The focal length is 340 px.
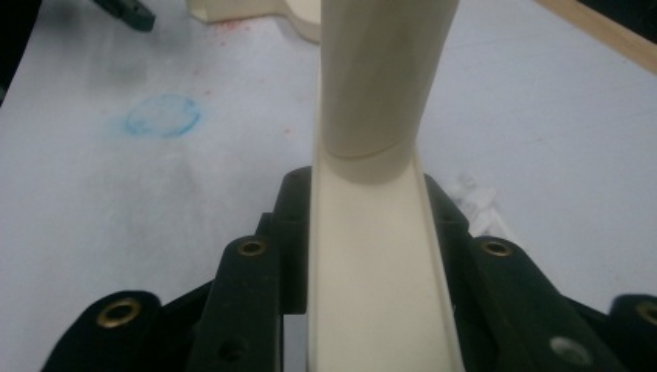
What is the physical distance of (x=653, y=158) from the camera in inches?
8.62

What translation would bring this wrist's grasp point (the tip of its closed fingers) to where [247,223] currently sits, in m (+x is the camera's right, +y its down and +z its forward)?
(-0.051, 0.011, 0.064)

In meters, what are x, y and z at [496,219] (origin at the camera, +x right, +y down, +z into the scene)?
(0.093, 0.018, 0.184)

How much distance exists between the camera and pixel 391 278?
0.237 feet

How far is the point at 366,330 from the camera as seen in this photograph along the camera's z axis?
6.5 cm

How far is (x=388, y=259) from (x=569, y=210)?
0.170 meters

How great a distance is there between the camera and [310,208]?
0.085 m

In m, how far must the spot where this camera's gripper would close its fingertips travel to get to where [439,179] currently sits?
0.106

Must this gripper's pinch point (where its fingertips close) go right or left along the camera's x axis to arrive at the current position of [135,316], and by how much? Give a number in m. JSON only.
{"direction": "left", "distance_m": 0.042}

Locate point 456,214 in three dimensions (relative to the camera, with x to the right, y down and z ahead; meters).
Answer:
(0.034, 0.007, 0.087)

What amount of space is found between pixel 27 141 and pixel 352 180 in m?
0.229

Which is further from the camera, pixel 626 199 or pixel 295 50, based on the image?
pixel 295 50

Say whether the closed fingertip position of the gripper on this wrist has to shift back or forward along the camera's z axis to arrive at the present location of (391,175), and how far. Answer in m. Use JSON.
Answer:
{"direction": "back", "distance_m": 0.021}

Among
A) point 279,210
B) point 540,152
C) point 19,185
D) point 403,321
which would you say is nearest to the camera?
point 403,321

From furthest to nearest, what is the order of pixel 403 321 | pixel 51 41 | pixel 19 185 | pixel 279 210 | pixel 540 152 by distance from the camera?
pixel 51 41, pixel 540 152, pixel 19 185, pixel 279 210, pixel 403 321

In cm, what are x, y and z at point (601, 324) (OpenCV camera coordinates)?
(5.1, 2.6, 6.2)

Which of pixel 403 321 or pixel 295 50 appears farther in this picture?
pixel 295 50

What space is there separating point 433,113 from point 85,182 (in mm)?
224

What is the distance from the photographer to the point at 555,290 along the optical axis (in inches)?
2.39

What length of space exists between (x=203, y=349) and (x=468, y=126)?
0.743 ft

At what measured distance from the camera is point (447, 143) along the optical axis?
220 millimetres

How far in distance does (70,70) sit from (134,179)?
0.446 feet

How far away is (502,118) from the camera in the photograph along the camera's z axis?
0.785 feet

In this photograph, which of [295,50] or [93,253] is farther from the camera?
[295,50]

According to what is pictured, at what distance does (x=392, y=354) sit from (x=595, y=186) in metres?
0.208

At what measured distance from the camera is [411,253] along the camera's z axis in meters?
0.076

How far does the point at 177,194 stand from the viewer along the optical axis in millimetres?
187
